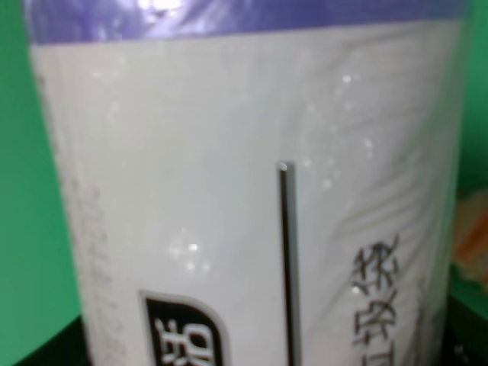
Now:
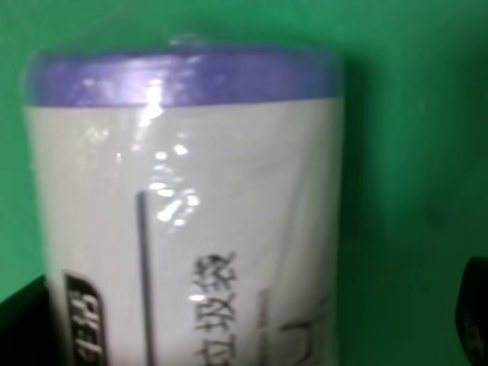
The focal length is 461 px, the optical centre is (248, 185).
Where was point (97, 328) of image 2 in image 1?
moved
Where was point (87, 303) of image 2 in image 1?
moved
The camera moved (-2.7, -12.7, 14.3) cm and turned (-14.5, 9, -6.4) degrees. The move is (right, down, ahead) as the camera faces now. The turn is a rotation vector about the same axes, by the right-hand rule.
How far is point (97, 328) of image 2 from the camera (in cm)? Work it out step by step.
Match in image 1: it moved, so can't triangulate
Depth by eye ≈ 8.8 cm
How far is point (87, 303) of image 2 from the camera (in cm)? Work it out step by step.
Match in image 1: it moved, so can't triangulate
Depth by eye ≈ 8.8 cm
